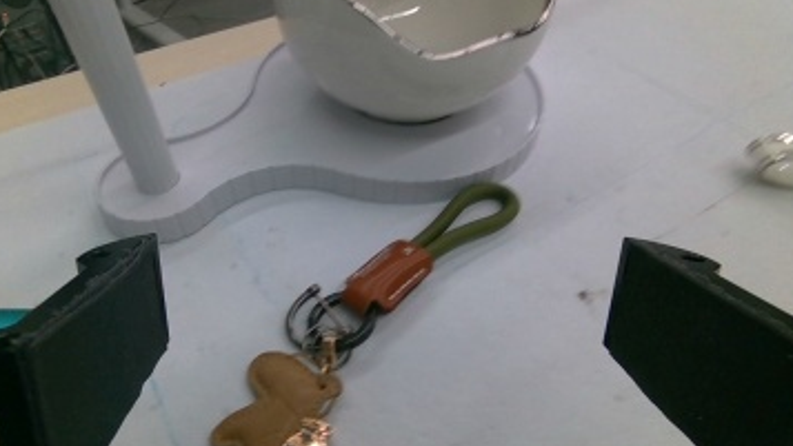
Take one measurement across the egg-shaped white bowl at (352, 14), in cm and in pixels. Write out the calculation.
True span ≈ 11.5 cm
Opposite edges: (287, 43), (538, 43)
Apparent span = 538 − 287 = 251 px
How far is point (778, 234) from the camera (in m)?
0.227
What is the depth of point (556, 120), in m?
0.282
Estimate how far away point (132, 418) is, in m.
0.172
